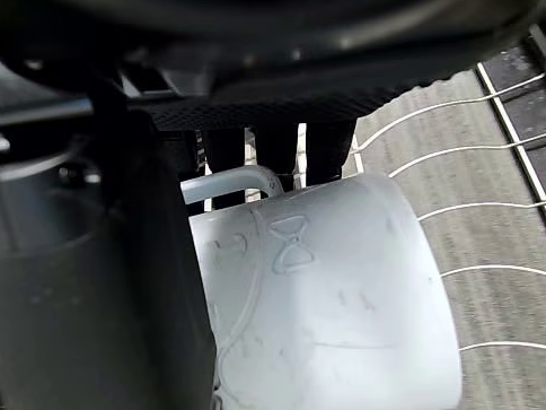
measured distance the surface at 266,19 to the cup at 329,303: 6.4 centimetres
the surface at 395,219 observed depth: 9.3 centimetres
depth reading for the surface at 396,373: 8.2 centimetres
